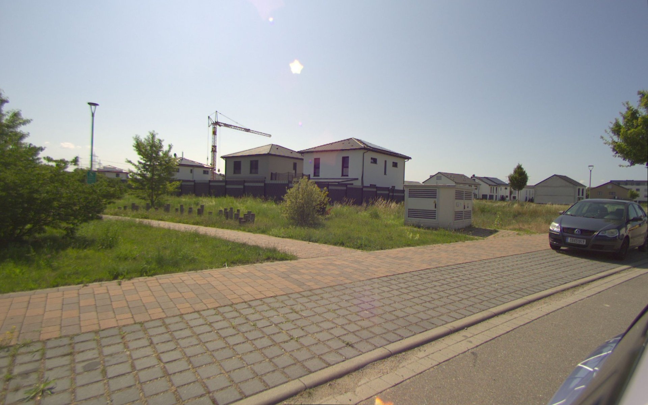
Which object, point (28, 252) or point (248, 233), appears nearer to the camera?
point (28, 252)

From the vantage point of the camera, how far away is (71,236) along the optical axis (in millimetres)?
7090

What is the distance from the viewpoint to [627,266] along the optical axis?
24.6ft

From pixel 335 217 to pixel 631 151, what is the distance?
1137 centimetres

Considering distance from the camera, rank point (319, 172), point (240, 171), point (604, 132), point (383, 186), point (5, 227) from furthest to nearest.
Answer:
point (240, 171) → point (319, 172) → point (383, 186) → point (604, 132) → point (5, 227)

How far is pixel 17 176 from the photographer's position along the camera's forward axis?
20.6 feet

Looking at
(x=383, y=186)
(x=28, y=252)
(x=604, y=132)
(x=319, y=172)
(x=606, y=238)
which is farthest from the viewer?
(x=319, y=172)

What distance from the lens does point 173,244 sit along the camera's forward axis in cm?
670

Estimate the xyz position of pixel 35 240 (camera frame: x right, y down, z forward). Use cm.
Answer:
(-620, 87, 733)

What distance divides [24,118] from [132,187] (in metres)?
8.47

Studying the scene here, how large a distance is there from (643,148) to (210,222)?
1575cm

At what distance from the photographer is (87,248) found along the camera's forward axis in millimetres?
6839

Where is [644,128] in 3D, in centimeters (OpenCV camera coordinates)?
(1106, -229, 1141)

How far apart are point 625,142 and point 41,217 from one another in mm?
18082

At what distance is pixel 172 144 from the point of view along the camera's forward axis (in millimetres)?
22876

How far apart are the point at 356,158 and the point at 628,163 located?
2613 cm

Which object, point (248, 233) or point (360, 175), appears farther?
point (360, 175)

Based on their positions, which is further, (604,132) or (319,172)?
(319,172)

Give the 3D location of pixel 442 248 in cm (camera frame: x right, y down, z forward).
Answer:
(321, 125, 875)

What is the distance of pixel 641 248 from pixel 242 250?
38.0 feet

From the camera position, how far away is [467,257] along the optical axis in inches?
303

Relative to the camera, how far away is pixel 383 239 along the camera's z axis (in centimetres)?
952

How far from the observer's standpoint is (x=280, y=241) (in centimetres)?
907
